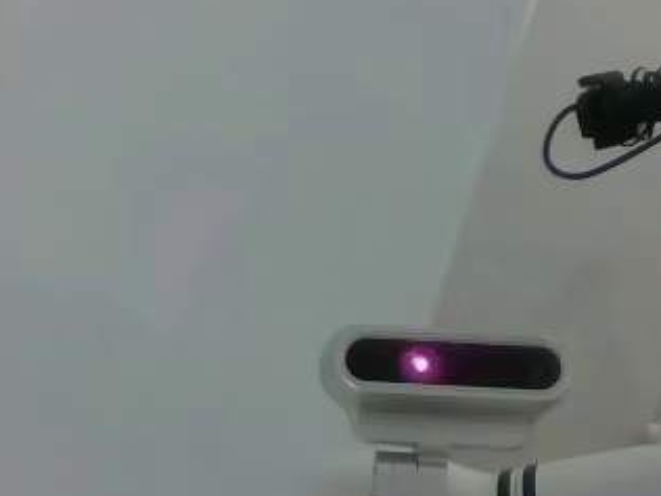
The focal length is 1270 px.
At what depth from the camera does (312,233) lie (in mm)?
941

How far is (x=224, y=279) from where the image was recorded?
93.6 cm

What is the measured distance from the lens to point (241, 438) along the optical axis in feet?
3.038

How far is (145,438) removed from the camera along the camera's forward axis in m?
0.924

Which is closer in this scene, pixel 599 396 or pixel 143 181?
pixel 143 181

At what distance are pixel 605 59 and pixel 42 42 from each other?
1280 millimetres

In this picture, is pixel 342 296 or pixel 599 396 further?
pixel 599 396

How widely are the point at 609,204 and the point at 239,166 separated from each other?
1185mm

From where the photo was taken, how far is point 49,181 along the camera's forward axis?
0.938 m

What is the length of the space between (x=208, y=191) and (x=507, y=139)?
117.8cm

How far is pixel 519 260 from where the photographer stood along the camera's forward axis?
6.627ft

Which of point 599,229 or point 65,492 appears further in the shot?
point 599,229

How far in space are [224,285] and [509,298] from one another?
44.77 inches

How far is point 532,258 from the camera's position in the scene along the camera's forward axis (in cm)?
201.9

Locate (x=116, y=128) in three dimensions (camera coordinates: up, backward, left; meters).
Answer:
(0.089, -0.943, 0.159)

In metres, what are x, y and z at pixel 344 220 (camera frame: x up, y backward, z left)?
(0.020, -0.943, -0.010)

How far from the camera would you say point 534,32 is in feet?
6.789

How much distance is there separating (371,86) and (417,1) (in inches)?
2.85

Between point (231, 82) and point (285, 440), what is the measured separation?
10.56 inches

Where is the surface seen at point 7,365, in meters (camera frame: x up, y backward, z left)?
(-0.086, -0.926, 0.238)

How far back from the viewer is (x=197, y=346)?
93.1cm
